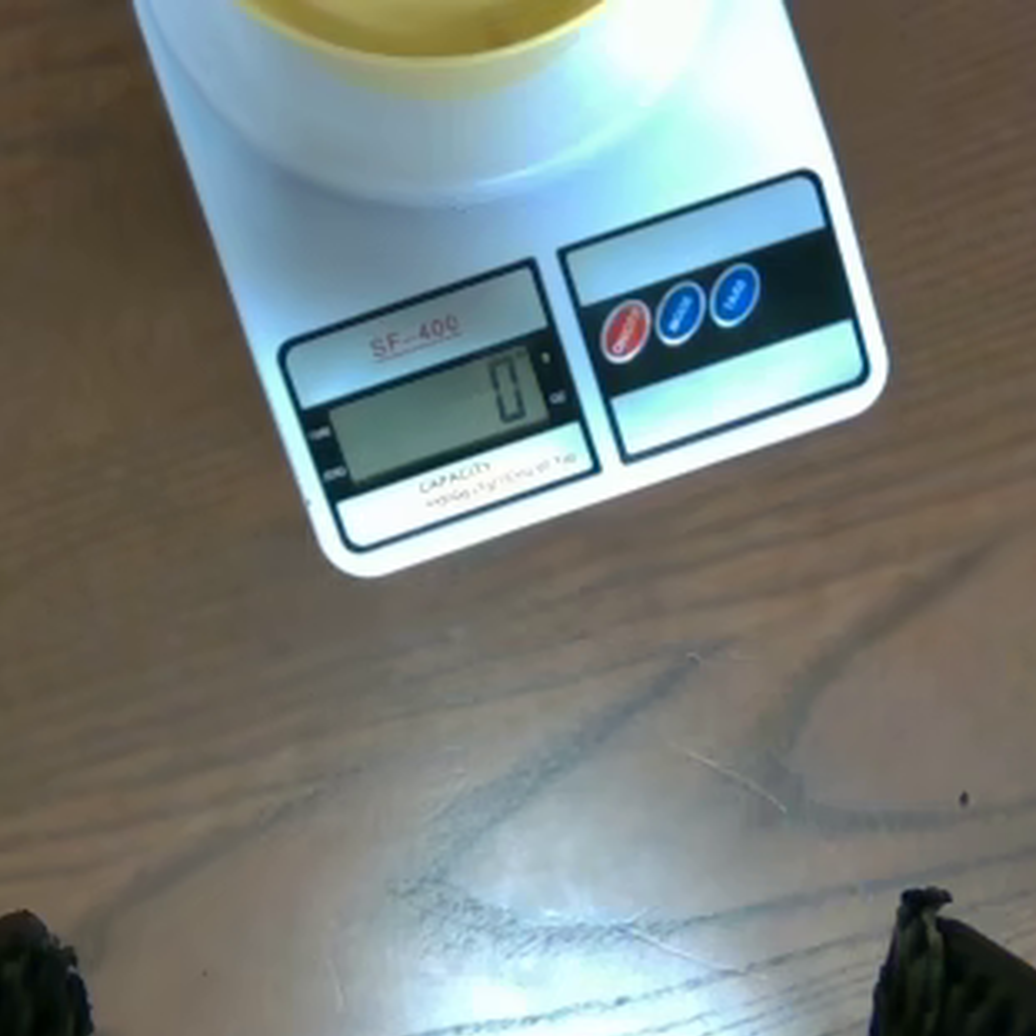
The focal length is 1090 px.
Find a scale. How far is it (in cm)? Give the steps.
Location: (581, 328)
Endpoints: (234, 297), (813, 104)
Apparent span = sqrt((813 - 234)^2 + (297 - 104)^2) = 610 px
Physical span: about 15.0 cm
Depth = focal length * physical span / apparent span = 1090 * 15.0 / 610 = 26.8 cm
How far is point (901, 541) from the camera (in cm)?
29.1
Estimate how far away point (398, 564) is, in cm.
27.6
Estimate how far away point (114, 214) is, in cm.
28.6
